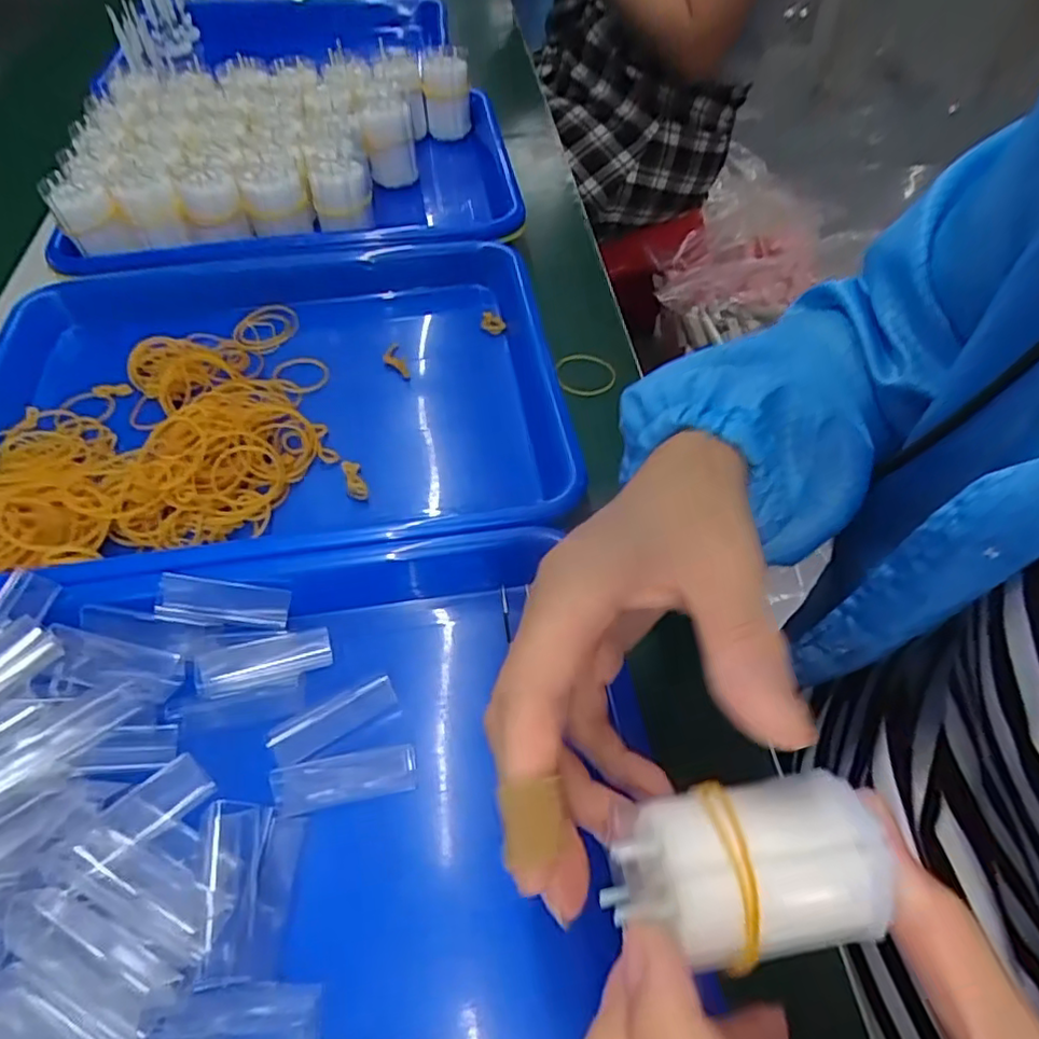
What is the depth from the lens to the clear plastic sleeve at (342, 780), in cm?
26.9
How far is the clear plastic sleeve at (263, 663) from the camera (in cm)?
29.1
